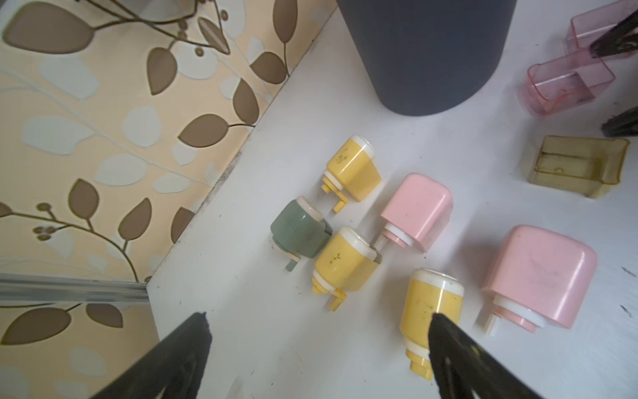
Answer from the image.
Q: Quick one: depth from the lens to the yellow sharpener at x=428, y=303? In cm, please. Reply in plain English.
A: Measured from the camera, the yellow sharpener at x=428, y=303 is 20.1 cm away.
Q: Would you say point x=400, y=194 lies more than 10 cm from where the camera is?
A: Yep
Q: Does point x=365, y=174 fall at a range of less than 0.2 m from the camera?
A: Nope
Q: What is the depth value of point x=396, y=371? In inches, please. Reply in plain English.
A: In this image, the depth of point x=396, y=371 is roughly 10.3 in.
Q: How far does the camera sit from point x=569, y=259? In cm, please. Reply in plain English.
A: The distance from the camera to point x=569, y=259 is 17.1 cm.
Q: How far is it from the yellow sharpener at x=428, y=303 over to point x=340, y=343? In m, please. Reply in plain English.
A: The vector from the yellow sharpener at x=428, y=303 to point x=340, y=343 has a length of 0.154 m.
